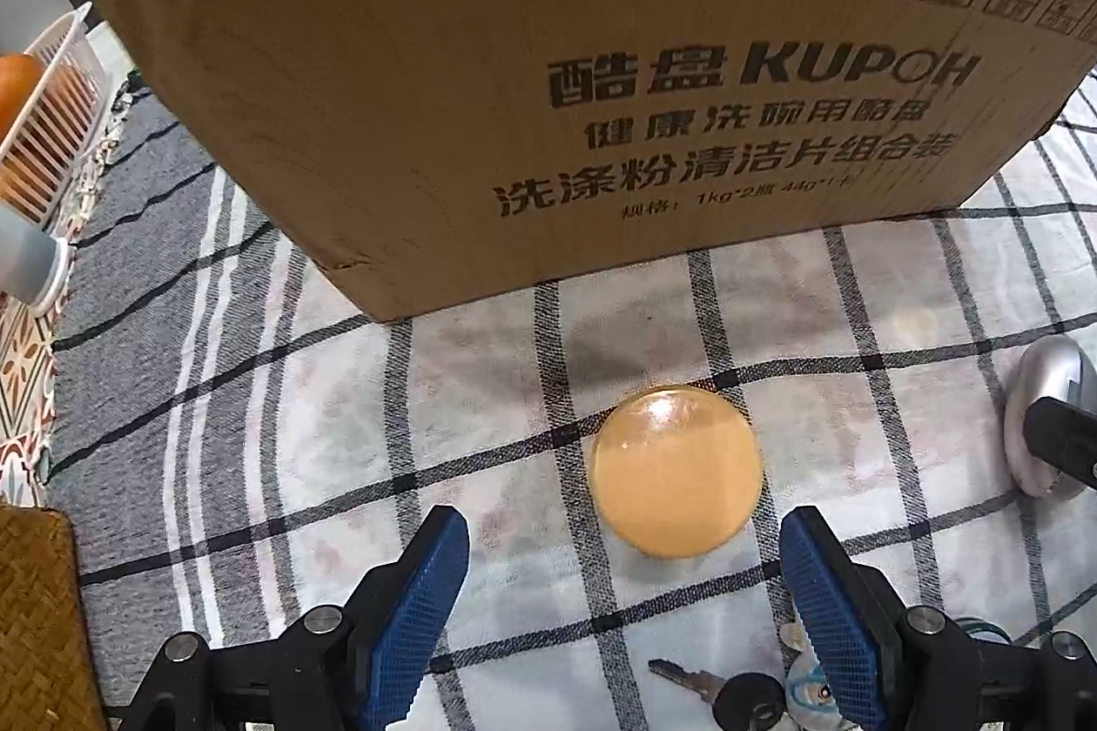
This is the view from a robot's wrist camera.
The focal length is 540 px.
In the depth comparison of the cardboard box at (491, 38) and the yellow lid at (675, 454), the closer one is the cardboard box.
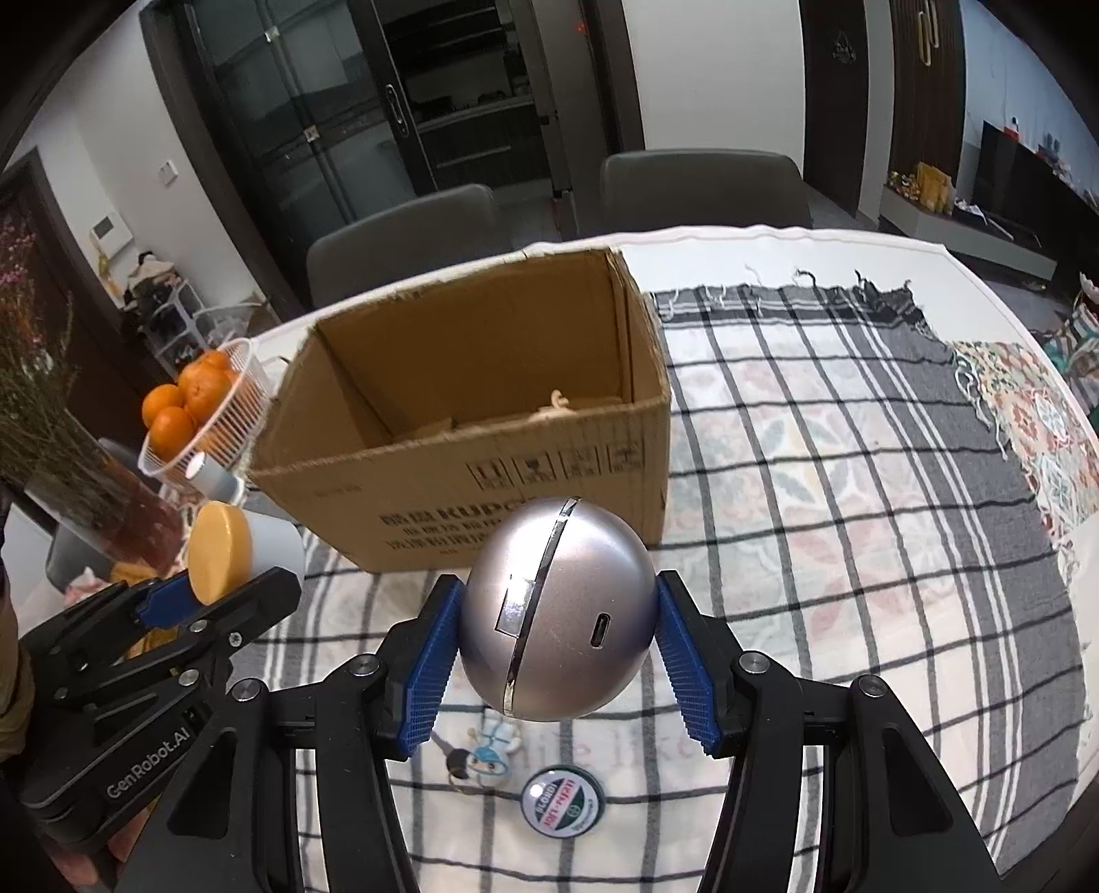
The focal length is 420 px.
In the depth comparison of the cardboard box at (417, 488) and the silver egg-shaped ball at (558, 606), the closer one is the silver egg-shaped ball.
